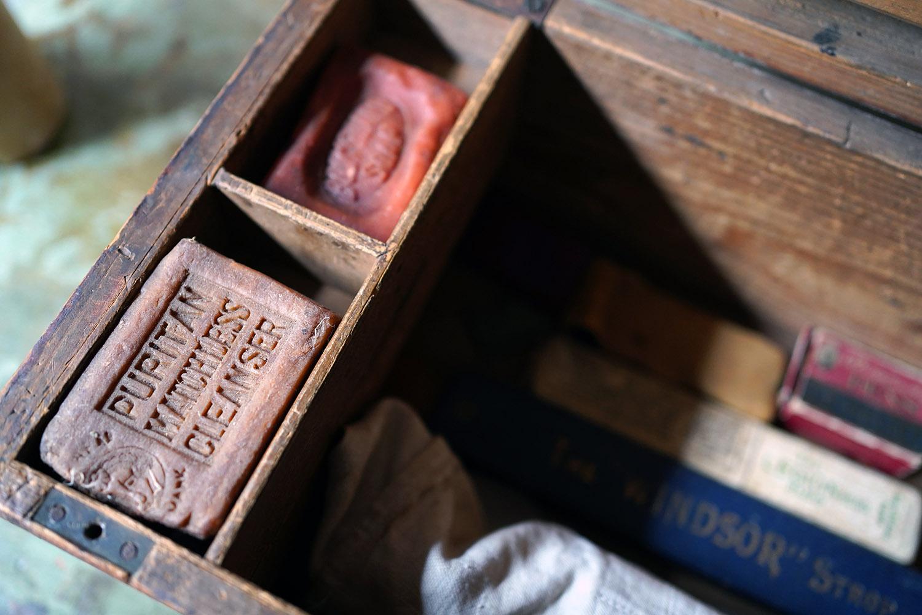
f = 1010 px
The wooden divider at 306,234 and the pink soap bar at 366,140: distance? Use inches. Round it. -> 2 in
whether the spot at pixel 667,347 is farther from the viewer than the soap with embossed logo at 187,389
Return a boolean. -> true
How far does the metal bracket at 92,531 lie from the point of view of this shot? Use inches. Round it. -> 12 in
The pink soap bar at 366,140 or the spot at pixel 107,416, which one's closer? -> the spot at pixel 107,416
